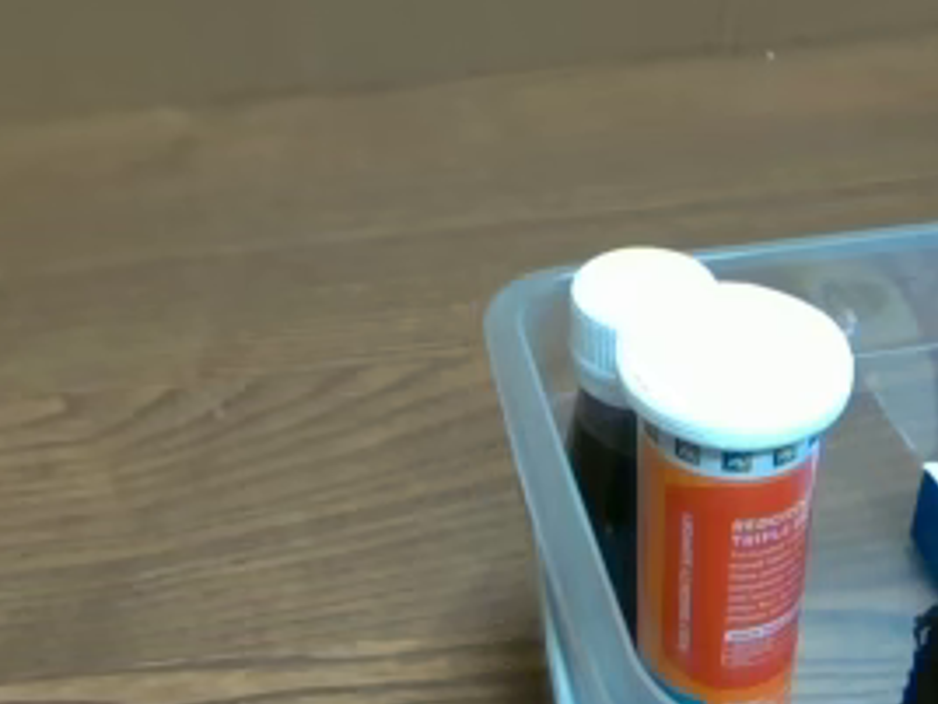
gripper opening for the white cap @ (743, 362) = 3.2 cm
